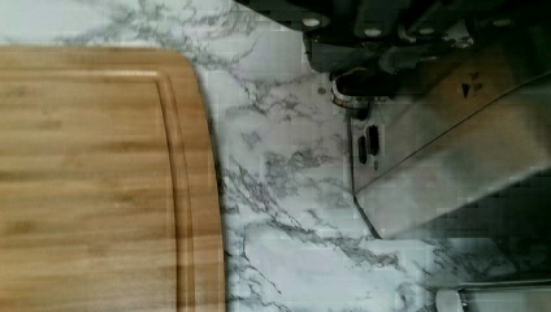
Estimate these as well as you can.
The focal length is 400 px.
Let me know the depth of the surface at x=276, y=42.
11.7 inches
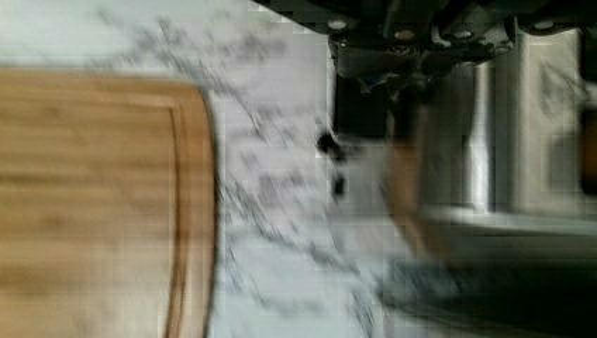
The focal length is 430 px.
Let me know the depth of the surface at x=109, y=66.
13.1 inches
